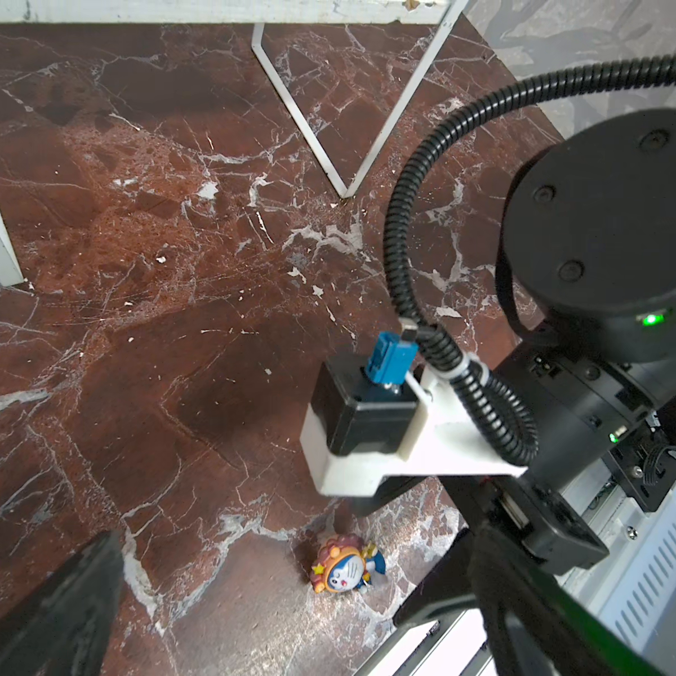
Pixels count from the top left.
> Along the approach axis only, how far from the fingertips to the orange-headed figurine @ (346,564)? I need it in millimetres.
88 millimetres
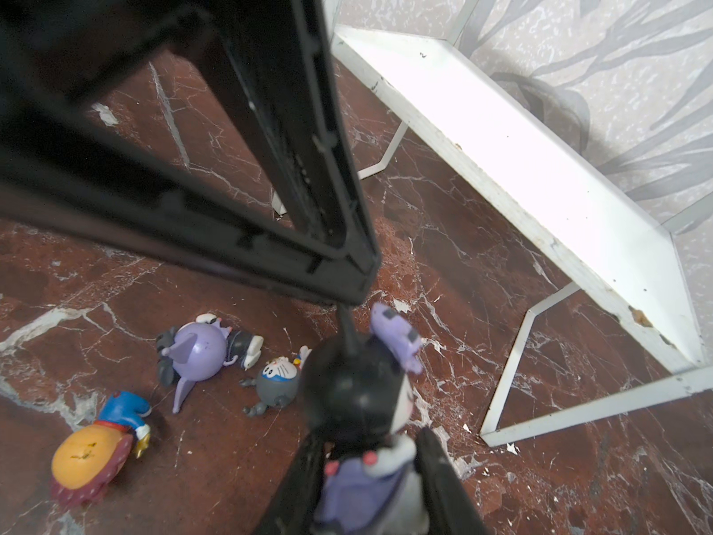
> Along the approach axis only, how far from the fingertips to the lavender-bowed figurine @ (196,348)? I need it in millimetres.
81 millimetres
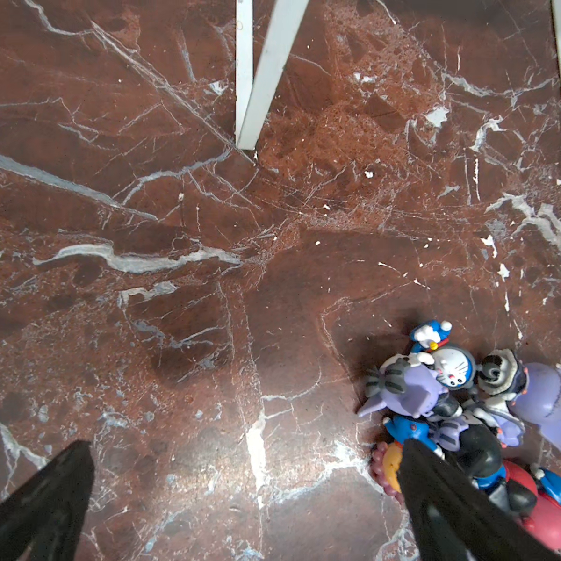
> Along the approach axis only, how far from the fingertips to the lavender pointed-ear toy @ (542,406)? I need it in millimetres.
84 millimetres
